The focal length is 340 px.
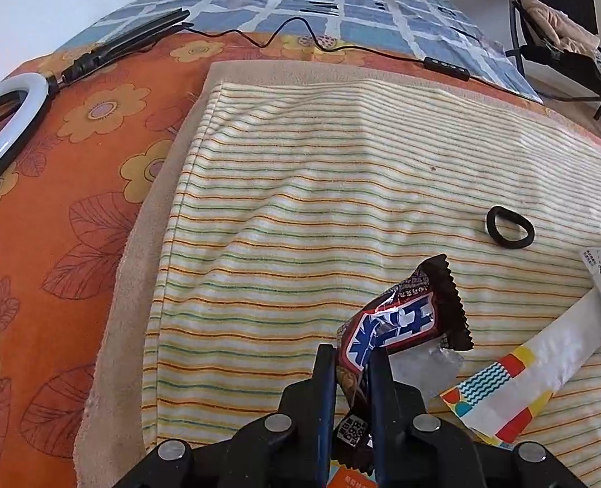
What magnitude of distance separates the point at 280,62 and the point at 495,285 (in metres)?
0.293

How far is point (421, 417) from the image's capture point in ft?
0.230

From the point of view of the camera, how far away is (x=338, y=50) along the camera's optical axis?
397 millimetres

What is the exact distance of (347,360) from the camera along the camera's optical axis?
0.107 metres

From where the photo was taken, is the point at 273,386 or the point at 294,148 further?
the point at 294,148

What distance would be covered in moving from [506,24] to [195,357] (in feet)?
5.929

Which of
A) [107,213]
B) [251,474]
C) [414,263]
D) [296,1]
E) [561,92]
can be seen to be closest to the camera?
[251,474]

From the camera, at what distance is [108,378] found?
143 mm

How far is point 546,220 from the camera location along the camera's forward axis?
0.227m

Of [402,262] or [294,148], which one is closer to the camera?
[402,262]

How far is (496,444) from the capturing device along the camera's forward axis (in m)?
0.122

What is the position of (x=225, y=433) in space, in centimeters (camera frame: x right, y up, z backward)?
(-3.5, -8.0, -13.0)

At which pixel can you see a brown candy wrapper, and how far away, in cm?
(405, 319), 12.1 cm

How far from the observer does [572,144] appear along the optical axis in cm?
30.8

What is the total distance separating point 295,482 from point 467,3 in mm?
1781

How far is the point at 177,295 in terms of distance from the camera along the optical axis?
17.0cm

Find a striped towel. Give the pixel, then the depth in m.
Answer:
(349, 185), 0.220 m

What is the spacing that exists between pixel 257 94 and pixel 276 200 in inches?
5.15

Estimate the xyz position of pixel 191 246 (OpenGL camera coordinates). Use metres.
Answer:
(-0.062, -0.001, -0.188)
